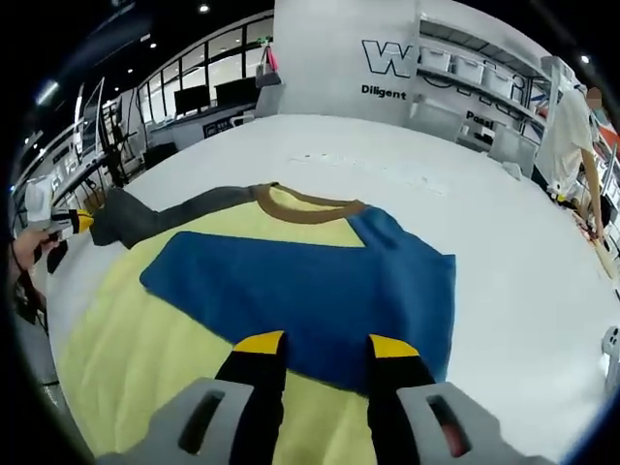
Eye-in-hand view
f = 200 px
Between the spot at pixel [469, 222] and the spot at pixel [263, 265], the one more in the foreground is the spot at pixel [263, 265].
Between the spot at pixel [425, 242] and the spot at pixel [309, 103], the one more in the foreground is the spot at pixel [425, 242].
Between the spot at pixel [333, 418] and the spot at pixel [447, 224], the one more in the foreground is the spot at pixel [333, 418].
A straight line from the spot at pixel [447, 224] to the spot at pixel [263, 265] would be 22.9 cm long.
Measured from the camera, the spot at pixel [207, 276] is 16.2 cm away.
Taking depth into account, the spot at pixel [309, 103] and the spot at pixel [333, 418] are 281.7 cm apart.
